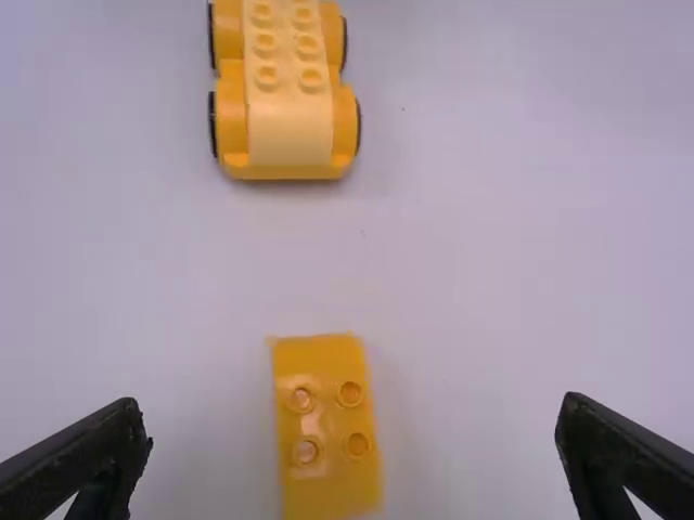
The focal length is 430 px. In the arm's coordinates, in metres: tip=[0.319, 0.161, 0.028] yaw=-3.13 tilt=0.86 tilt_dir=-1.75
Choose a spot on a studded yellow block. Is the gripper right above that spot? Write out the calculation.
Studded yellow block: at (328, 429)
Spot straight below the gripper: (323, 425)
Gap right in the image: about 0.002 m
Gap up in the image: about -0.002 m
Image right, in the arm's axes = (cos(yaw), sin(yaw)) = (cos(-3.13), sin(-3.13)) = (-1.000, -0.012)
Image up, in the arm's axes = (-sin(yaw), cos(yaw)) = (0.012, -1.000)
Move = gap right * image right + gap up * image up = 0.002 * (-1.000, -0.012) + (-0.002) * (0.012, -1.000) = (-0.002, 0.002) m
Goal = tip + move = (0.319, 0.161) + (-0.002, 0.002) = (0.317, 0.163) m
Distance to move = sqrt((-0.002)^2 + 0.002^2) = 0.003 m
Lined up (within 0.02 m)? 0.003 < 0.02, so yes
